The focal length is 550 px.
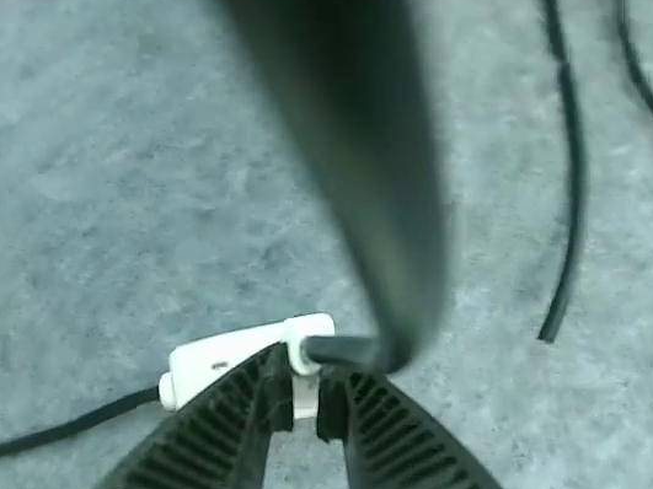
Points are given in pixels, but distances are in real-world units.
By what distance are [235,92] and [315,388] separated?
11.7 centimetres

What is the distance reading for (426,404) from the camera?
18.0 cm

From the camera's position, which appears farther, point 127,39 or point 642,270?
point 127,39

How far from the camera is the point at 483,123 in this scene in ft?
0.605

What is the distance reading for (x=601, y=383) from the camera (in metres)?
0.172

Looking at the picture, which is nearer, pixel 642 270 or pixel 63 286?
pixel 642 270

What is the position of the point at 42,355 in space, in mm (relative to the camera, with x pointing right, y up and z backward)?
(-102, -40, -204)

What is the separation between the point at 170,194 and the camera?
201 mm

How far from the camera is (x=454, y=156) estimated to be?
185 millimetres

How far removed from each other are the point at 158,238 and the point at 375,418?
0.123m

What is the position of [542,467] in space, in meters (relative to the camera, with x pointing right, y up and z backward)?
(0.069, -0.071, -0.173)

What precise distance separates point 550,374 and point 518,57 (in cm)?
10.5

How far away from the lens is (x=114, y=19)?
0.685ft

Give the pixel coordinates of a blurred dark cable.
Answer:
[358, 150]

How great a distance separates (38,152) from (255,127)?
0.269ft

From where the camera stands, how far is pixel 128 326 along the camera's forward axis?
0.200m

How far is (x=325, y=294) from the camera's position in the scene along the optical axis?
189 millimetres
